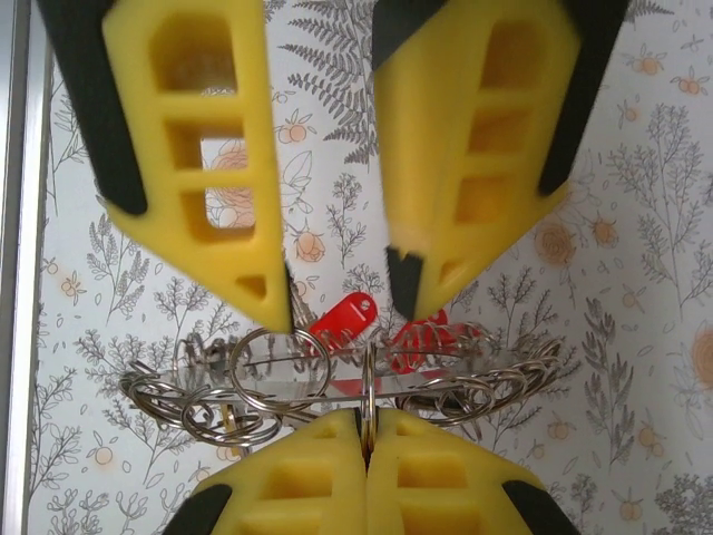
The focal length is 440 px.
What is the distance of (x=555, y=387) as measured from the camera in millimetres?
277

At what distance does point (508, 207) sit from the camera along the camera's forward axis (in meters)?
0.079

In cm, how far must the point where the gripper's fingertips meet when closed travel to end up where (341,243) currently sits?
18.3

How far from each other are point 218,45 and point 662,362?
0.333m

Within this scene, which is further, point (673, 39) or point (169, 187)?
point (673, 39)

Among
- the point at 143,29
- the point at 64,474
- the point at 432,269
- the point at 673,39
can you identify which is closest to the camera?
the point at 143,29

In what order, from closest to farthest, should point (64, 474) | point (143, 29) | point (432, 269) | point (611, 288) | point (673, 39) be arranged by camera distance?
point (143, 29) → point (432, 269) → point (64, 474) → point (611, 288) → point (673, 39)

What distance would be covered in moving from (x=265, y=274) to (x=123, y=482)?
0.756 feet

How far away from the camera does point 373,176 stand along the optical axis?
0.907 feet

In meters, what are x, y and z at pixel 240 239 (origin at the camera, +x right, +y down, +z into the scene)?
(-0.020, -0.005, 0.073)

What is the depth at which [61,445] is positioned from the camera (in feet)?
0.771

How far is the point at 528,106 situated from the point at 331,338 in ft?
0.663

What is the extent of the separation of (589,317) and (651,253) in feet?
0.216

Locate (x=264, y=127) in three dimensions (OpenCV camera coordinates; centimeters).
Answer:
(-1.4, -2.0, 6.2)

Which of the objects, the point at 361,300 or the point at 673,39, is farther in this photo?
the point at 673,39

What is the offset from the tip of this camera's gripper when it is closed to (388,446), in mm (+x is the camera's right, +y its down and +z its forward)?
(4, -5, -19)

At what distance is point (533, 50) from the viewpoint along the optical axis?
0.067 m

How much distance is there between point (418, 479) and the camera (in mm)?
73

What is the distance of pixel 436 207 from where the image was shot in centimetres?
7.7

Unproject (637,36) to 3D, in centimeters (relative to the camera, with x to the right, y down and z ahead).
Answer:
(20.4, -17.0, 31.6)

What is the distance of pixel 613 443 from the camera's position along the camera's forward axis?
0.278m

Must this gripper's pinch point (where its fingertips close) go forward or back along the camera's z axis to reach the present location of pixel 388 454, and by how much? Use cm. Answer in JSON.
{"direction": "back", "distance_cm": 2.2}

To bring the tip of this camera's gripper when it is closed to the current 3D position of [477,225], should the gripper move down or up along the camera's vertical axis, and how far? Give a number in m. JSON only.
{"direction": "up", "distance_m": 0.043}

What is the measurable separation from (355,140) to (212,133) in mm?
220

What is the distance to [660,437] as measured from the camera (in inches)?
11.15
